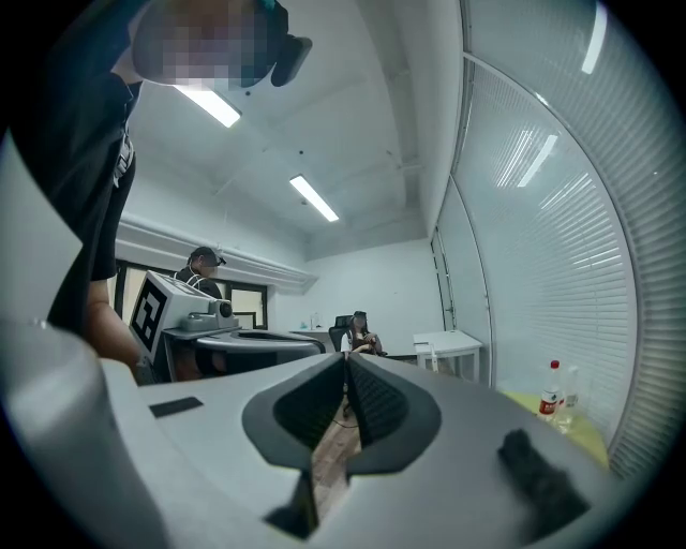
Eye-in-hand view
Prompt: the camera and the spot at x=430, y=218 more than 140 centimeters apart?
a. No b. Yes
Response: b.

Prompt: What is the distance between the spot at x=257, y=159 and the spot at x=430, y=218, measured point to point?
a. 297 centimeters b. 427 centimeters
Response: a.

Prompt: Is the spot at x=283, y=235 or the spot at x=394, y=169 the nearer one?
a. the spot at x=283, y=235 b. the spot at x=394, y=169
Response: b.

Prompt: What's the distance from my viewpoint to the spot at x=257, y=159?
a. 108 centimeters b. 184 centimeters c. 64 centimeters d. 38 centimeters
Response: b.

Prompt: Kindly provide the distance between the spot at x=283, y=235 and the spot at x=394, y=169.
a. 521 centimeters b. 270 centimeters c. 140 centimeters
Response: b.

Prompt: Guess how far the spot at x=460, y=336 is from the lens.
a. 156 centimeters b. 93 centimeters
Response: a.

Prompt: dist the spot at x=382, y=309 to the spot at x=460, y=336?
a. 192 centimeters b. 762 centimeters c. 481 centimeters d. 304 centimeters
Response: a.

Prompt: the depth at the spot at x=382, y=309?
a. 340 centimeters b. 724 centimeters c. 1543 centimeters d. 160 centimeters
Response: a.

